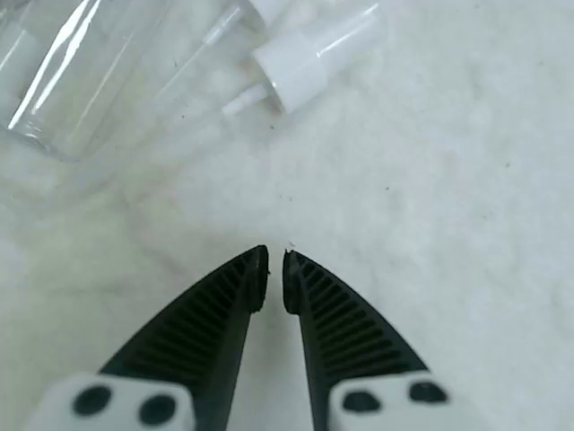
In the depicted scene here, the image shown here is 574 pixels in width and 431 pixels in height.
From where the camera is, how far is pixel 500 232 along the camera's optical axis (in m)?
0.133

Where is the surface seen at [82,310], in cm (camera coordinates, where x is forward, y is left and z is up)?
(15.3, 8.1, -3.6)

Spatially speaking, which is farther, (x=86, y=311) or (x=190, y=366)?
(x=86, y=311)

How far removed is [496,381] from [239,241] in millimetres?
97

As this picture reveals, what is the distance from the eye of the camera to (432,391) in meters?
0.077

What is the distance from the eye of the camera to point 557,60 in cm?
13.4

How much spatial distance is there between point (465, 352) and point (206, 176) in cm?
10.8

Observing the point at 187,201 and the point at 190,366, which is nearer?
the point at 190,366

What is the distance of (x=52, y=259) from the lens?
0.156 m

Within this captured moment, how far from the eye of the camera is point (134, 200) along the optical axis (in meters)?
0.153

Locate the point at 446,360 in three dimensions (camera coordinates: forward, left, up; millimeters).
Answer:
(133, -49, -47)

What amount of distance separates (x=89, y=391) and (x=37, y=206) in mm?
112

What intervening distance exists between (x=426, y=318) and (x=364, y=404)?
2.67 inches

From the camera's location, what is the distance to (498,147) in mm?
135

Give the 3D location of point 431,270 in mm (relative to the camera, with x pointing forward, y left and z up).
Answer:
(135, -45, -18)

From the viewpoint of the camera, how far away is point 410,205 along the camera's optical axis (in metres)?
0.138

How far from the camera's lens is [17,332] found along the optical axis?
157 mm

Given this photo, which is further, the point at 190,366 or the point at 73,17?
the point at 73,17

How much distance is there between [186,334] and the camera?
0.095 m

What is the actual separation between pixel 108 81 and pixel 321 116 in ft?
0.278

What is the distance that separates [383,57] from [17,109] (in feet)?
0.475
